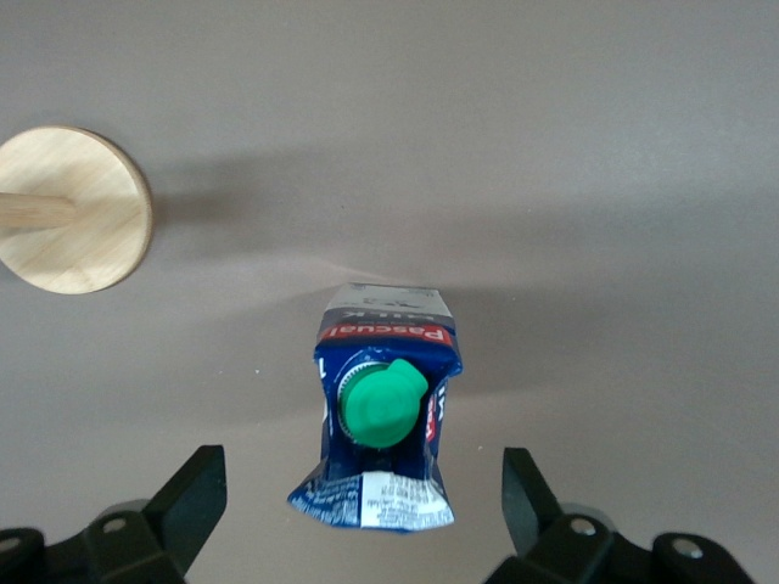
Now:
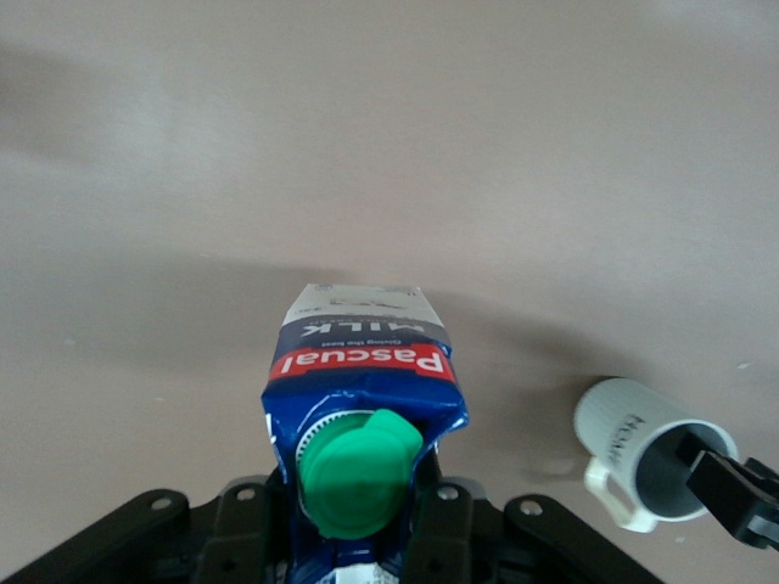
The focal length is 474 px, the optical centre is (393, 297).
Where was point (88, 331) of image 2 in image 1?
hidden
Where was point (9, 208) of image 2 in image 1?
[299, 305]
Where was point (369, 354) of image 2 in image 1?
moved
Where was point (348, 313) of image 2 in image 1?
moved
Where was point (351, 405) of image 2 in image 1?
moved
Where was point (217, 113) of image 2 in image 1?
[470, 146]
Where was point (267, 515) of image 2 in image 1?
on the gripper
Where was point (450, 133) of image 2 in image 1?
[711, 83]
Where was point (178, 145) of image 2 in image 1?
[440, 191]
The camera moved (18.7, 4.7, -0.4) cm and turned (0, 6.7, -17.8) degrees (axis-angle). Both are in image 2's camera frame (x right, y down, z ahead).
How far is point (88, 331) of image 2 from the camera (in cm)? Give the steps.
Match in image 1: hidden, so can't triangulate
Depth ≈ 39.0 cm
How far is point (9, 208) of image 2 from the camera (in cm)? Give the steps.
Match in image 1: (299, 305)
Lens distortion: small
Corrected for the turn = (299, 305) rotated by (0, -6.7, 17.8) degrees = (243, 267)
Shift in x = 243 − 9 = 234 px
Pixels from centre = 243 − 393 = -150 px
Depth = (focal length × move right − pixels from centre × move ahead) / shift = (474 × 18.7 − (-150) × (-0.4)) / 234 = (8863.8 − 60) / 234 = 8803.8 / 234 = 37.6 cm
